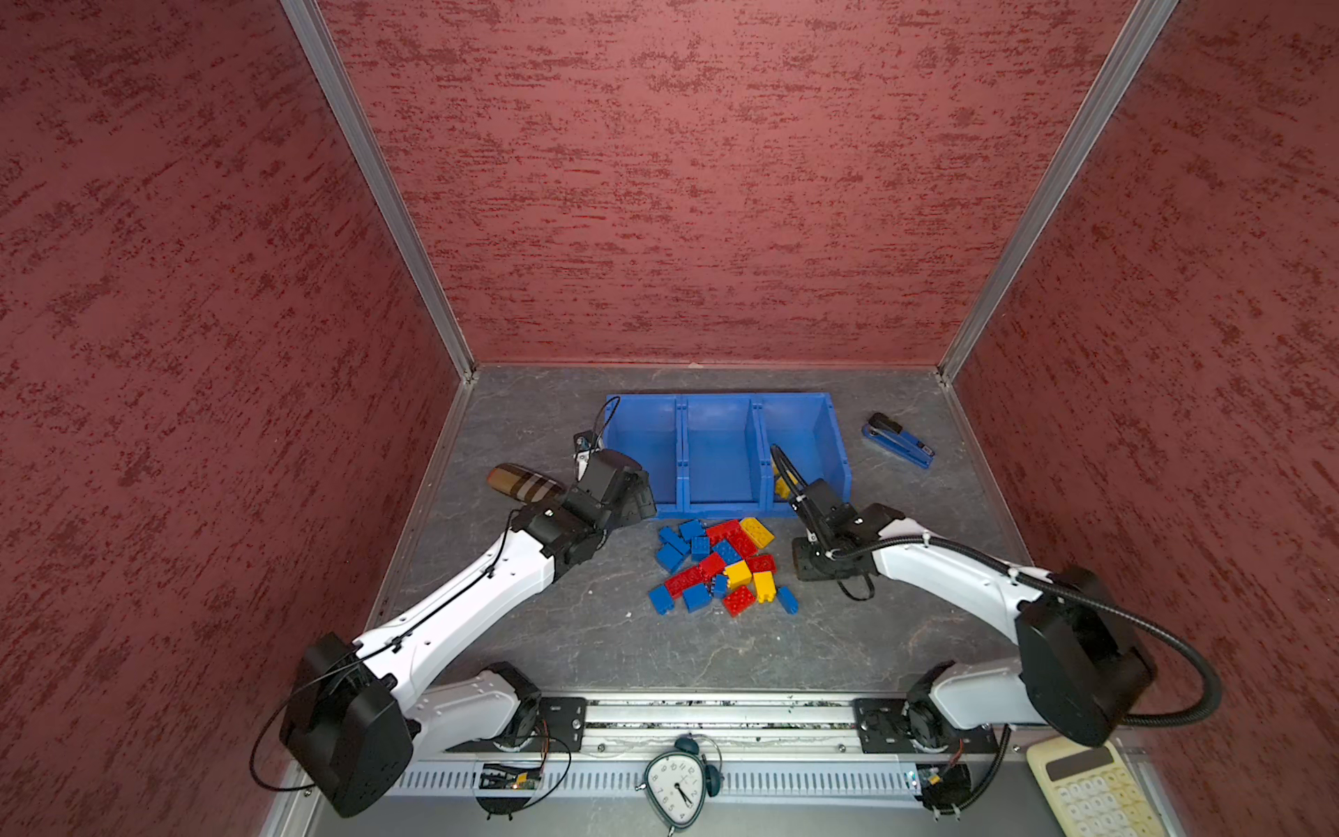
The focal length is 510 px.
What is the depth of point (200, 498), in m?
0.59
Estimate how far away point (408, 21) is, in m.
0.73
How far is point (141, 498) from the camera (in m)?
0.53
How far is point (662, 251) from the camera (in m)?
1.02
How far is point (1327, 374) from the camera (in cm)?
53.0
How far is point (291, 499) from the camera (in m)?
0.73
